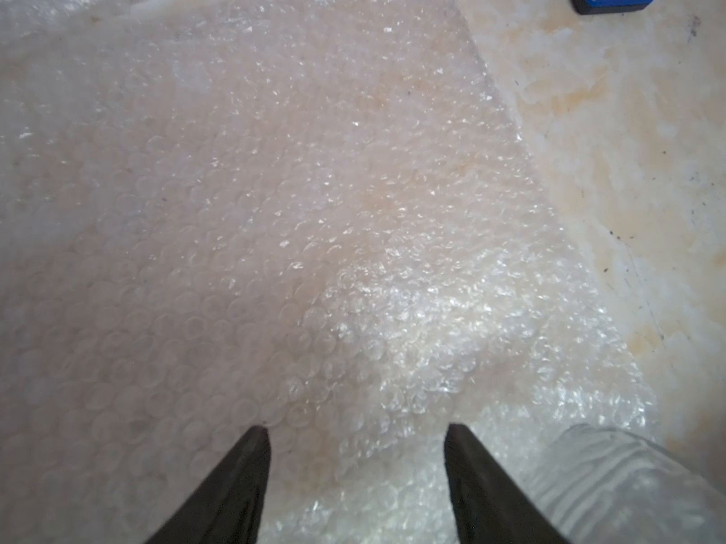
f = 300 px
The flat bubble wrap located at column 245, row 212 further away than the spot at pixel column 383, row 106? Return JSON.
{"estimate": false}
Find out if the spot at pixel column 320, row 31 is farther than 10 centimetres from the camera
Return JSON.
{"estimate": true}
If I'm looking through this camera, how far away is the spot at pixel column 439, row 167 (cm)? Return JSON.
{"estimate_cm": 16.4}
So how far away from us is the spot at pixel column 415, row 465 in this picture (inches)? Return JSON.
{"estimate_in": 5.4}
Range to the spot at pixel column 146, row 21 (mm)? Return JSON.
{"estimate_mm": 143}
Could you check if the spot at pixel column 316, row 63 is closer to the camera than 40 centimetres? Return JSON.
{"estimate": true}
